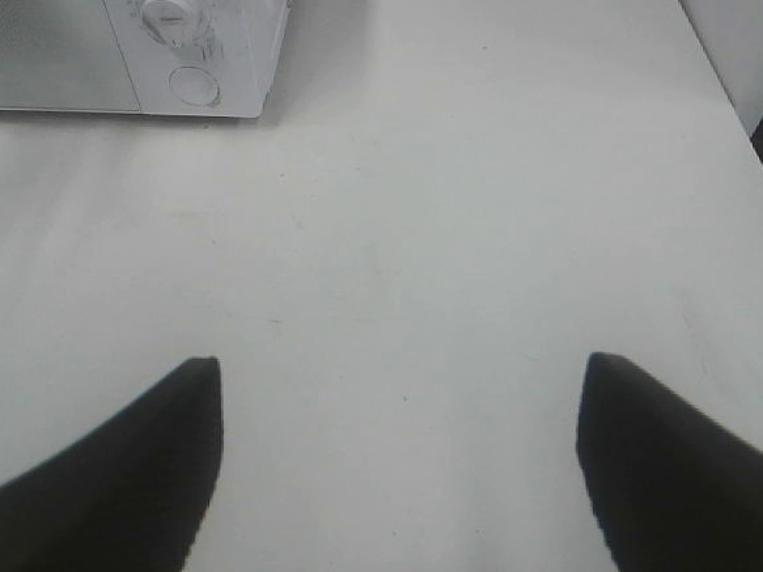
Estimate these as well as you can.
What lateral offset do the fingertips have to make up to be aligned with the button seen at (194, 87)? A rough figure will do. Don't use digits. fifteen centimetres left
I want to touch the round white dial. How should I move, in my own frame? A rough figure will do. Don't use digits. fourteen centimetres left, then five centimetres up, then thirty-five centimetres forward
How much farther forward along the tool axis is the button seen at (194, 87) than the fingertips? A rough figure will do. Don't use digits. forty centimetres
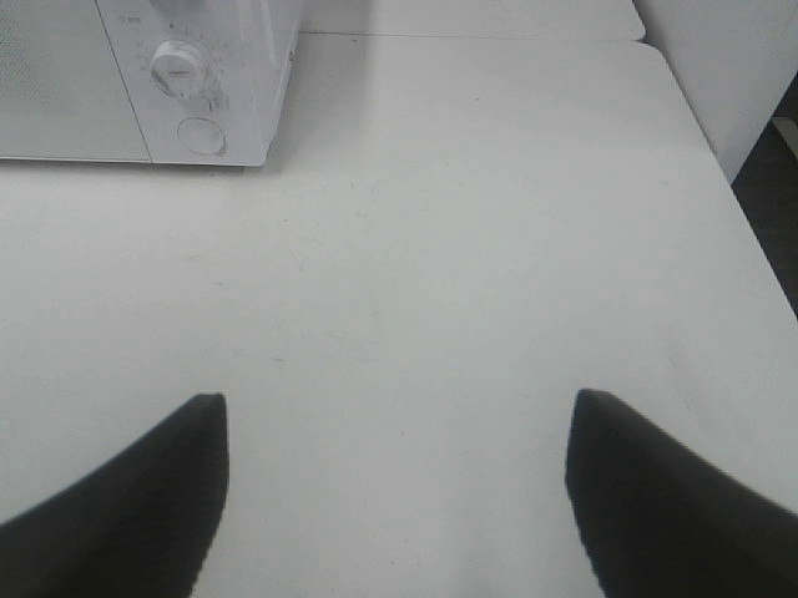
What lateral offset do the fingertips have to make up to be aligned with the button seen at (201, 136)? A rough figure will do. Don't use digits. fifteen centimetres left
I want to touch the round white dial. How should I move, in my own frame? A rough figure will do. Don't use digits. fourteen centimetres left, then five centimetres up, then thirty-five centimetres forward
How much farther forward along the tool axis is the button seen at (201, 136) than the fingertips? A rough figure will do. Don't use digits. forty centimetres
